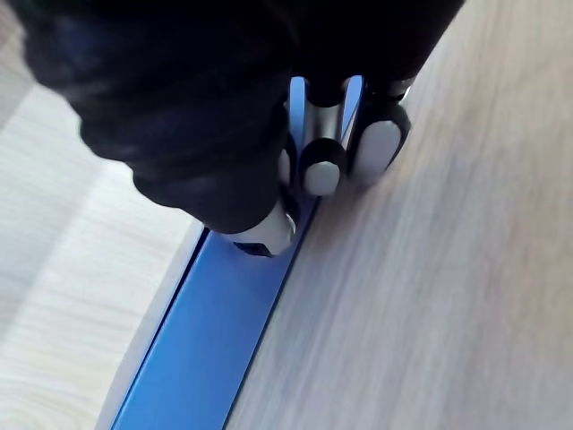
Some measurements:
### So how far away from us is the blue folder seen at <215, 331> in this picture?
13.0cm

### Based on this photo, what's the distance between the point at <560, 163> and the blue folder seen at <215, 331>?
14.0cm

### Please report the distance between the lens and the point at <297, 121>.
13.3cm

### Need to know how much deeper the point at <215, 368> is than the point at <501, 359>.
6.4cm

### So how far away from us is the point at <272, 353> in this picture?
14.2cm

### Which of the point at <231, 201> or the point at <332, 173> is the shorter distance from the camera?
the point at <231, 201>

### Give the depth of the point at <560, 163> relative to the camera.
7.0cm

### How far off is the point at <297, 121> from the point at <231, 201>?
8.0cm

